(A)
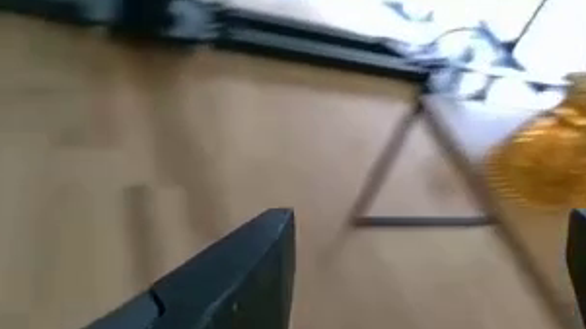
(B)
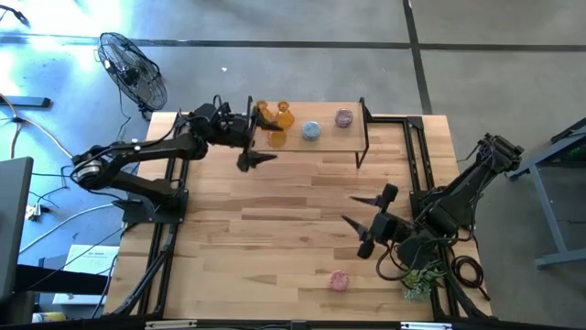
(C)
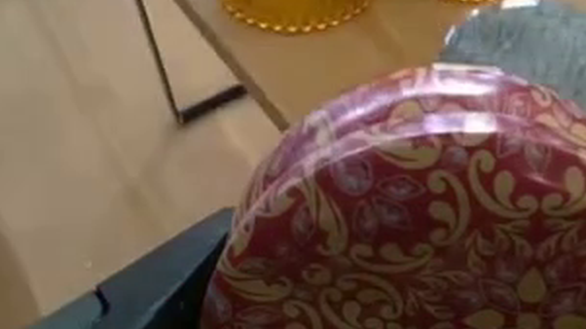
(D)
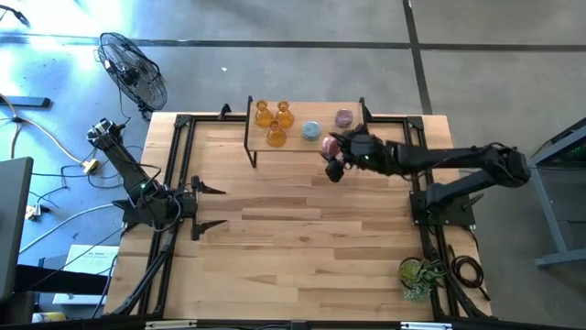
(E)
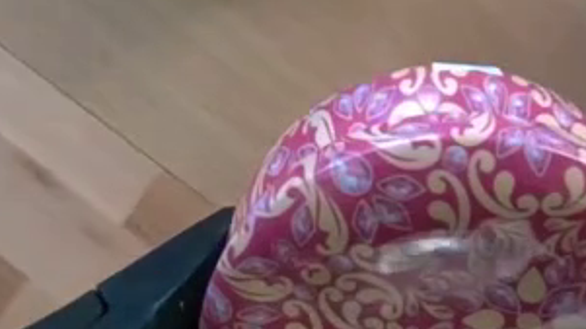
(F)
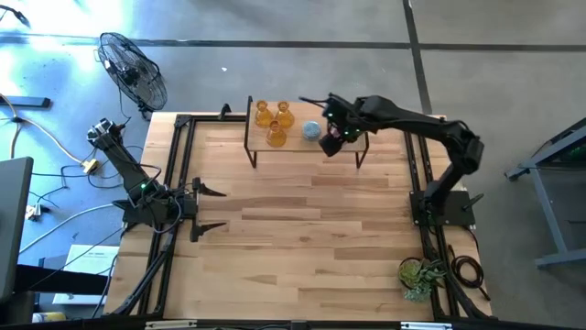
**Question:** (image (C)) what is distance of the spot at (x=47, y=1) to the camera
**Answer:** From where the picture was taken, the spot at (x=47, y=1) is about 0.516 m away.

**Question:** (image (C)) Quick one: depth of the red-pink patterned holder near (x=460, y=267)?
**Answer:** The camera is separated from the red-pink patterned holder near (x=460, y=267) by 0.069 m.

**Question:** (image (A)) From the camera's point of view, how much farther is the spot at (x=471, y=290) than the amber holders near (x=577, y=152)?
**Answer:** The range offset of the spot at (x=471, y=290) beyond the amber holders near (x=577, y=152) is 0.147 m.

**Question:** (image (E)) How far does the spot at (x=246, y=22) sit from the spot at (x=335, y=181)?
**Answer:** The vector from the spot at (x=335, y=181) to the spot at (x=246, y=22) has a length of 0.231 m.

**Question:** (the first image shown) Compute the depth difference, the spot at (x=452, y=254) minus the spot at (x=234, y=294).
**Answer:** The distance from the camera to the spot at (x=452, y=254) exceeds that to the spot at (x=234, y=294) by 0.531 m.

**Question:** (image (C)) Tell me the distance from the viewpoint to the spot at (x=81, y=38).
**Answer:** Looking through the camera, the spot at (x=81, y=38) is about 0.486 m away.

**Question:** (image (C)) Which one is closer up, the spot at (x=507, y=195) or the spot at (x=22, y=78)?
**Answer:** The spot at (x=507, y=195) and the spot at (x=22, y=78) differ in depth, and the closer of them is the spot at (x=507, y=195).

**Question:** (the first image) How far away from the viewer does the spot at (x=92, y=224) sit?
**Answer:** The spot at (x=92, y=224) is at a depth of 0.489 m.

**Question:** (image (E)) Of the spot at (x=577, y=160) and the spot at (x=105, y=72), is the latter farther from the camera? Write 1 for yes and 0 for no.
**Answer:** 1

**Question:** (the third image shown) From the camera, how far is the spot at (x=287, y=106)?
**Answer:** The spot at (x=287, y=106) appears at a camera distance of 0.229 m.

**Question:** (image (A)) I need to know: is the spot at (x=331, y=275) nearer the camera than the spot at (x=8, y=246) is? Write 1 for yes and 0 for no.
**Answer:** 0

